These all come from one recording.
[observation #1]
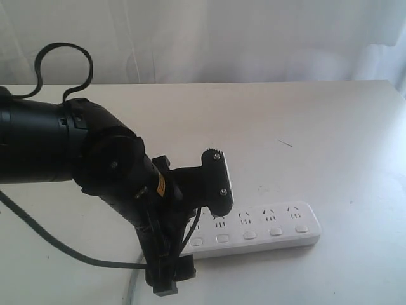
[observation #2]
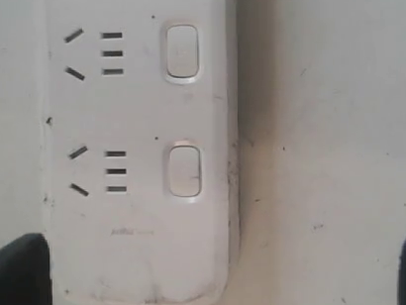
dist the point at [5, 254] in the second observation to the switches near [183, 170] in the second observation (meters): 0.070
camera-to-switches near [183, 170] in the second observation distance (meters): 0.164
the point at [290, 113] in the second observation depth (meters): 0.187
